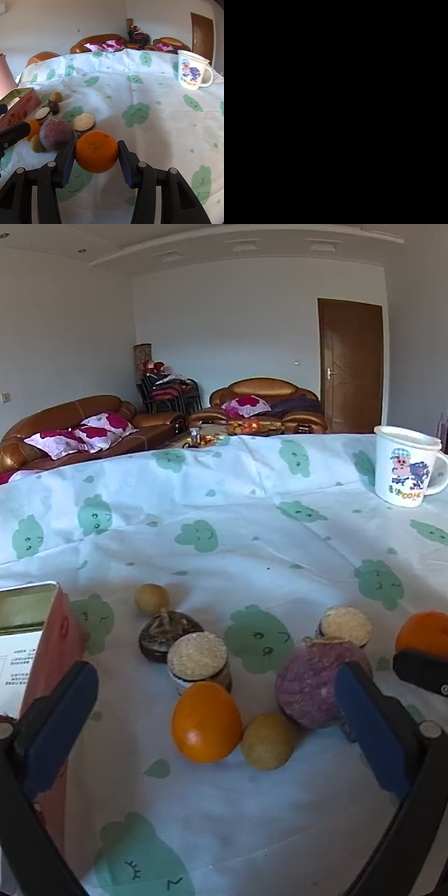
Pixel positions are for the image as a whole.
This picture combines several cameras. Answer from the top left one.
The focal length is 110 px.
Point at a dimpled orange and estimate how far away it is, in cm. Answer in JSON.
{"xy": [96, 151], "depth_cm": 9.5}
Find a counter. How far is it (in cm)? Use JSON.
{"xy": [156, 134], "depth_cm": 14.3}
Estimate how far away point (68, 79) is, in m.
0.349
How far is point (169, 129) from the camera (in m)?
0.145
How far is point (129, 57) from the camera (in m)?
0.330
